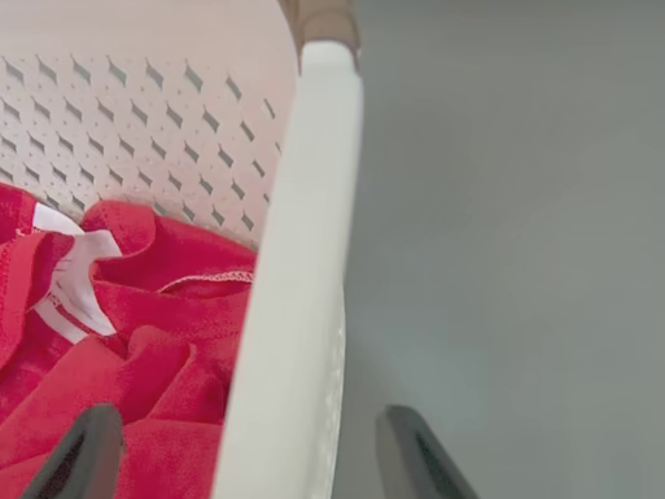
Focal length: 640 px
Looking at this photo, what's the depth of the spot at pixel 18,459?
6.8 in
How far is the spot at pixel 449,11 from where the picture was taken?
11.9 in
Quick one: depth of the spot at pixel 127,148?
8.6 in
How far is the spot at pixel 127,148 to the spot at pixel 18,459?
4.2 in
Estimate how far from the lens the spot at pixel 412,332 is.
9.4 in
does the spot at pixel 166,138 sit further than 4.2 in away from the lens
Yep
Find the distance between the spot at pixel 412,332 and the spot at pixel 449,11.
5.6 in
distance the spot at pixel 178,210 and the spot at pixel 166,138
1.4 in
